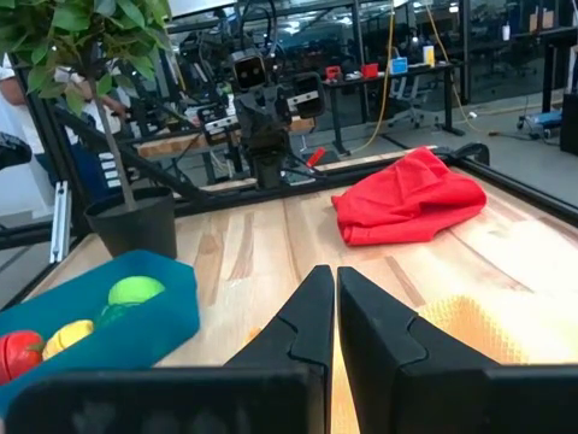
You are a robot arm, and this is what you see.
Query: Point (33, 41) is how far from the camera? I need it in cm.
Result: I'd say 40.9 centimetres.
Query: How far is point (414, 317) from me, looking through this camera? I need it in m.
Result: I'd estimate 0.074 metres.
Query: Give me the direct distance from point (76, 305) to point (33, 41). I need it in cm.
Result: Around 27.7 centimetres, point to point.
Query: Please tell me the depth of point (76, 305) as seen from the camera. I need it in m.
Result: The depth is 0.428 metres.
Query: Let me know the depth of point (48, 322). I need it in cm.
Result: Around 41.9 centimetres.
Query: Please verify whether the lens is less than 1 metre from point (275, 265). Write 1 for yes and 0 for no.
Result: 1
